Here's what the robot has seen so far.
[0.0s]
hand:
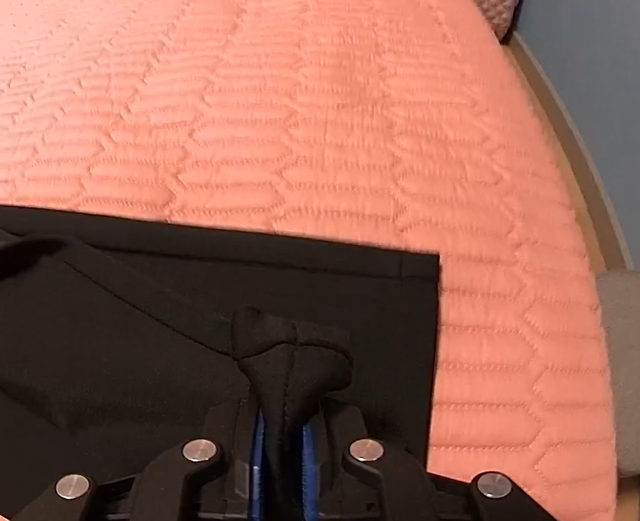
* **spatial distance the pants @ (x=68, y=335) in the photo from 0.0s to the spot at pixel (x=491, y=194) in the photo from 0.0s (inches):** 9.9
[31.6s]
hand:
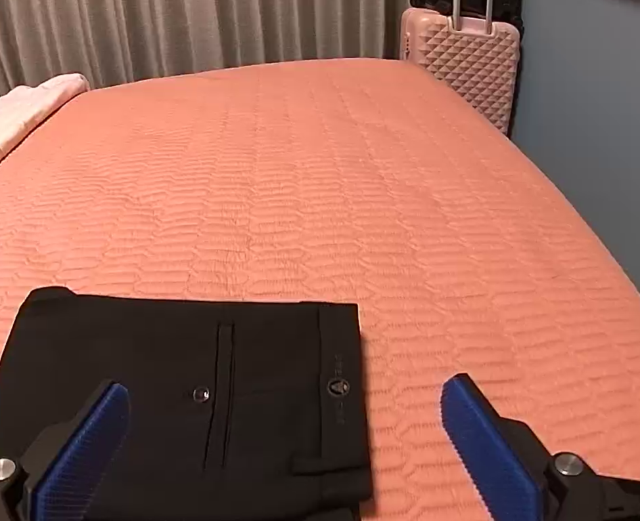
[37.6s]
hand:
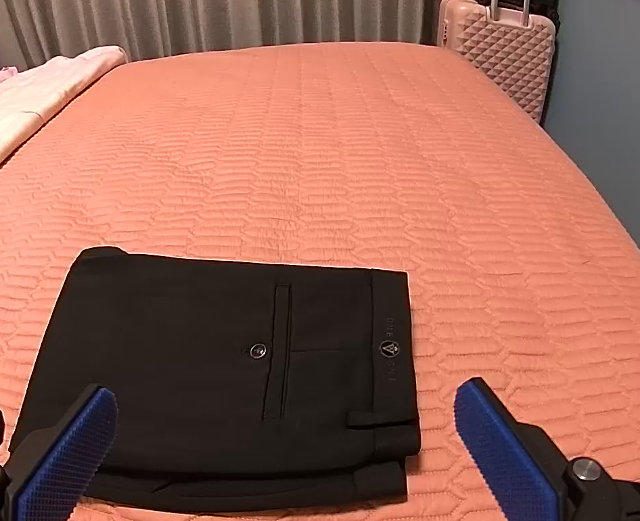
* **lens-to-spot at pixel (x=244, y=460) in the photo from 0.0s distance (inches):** 3.0
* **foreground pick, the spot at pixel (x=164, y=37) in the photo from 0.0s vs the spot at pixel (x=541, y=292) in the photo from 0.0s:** spot at pixel (x=541, y=292) in the photo from 0.0s
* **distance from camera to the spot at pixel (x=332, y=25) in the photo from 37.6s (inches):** 61.7
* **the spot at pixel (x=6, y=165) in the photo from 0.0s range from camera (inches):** 10.8
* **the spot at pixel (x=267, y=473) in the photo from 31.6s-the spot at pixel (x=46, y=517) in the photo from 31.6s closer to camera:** spot at pixel (x=46, y=517) in the photo from 31.6s
